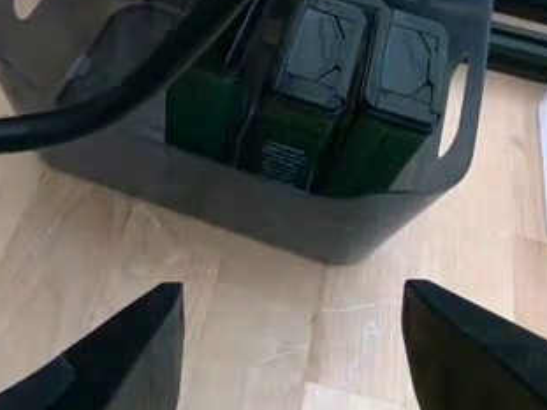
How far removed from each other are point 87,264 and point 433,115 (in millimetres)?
157

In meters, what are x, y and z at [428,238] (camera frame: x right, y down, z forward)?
(0.076, 0.017, 0.286)

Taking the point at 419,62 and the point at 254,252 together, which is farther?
the point at 254,252

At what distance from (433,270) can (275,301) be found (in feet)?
0.262

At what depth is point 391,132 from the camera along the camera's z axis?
0.216 meters

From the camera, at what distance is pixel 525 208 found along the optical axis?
1.005 ft

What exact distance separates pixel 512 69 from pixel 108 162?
24.8cm

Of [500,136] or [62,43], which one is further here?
[500,136]

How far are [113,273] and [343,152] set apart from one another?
11.3 centimetres

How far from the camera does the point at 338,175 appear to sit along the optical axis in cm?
23.6

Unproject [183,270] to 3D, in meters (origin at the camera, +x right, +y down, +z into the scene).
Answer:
(-0.041, 0.029, 0.255)

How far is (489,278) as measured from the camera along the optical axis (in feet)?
0.922

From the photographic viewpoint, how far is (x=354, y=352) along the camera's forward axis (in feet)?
0.822

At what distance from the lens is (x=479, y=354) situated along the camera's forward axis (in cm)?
7.8

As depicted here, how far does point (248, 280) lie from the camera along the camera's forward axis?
0.846ft

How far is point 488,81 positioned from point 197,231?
0.666ft

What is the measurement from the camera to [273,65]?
0.694ft

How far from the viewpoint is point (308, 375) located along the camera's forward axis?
242 mm

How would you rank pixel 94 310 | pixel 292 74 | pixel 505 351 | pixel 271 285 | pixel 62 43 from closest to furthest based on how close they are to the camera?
pixel 505 351 → pixel 292 74 → pixel 94 310 → pixel 271 285 → pixel 62 43

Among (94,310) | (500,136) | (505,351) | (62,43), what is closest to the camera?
(505,351)

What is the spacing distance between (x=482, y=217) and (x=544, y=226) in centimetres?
3.3

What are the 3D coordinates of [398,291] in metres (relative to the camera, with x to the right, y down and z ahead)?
(0.058, 0.040, 0.269)

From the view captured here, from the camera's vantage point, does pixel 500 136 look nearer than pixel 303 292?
No
